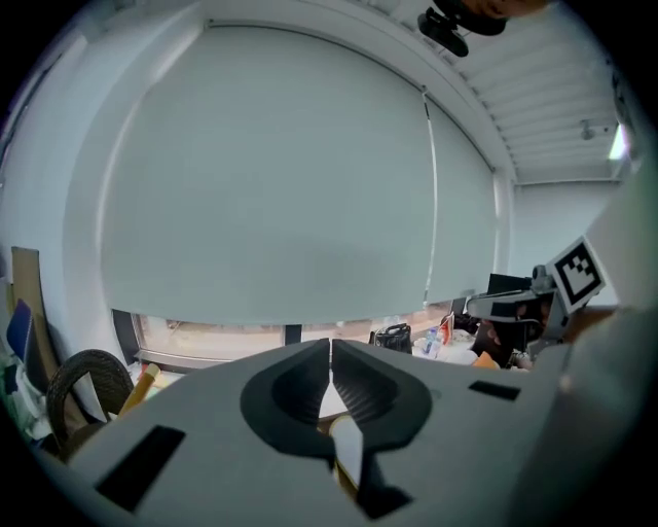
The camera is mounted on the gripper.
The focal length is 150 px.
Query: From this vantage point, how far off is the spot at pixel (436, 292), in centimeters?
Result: 99.0 cm
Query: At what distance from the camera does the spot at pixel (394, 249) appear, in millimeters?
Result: 780 mm
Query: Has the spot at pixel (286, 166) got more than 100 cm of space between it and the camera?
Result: No
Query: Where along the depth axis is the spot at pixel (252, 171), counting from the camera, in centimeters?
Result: 50.9 cm
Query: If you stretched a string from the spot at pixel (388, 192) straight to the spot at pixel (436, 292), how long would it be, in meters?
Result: 0.796 m
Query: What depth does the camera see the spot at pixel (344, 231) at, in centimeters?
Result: 66.8 cm
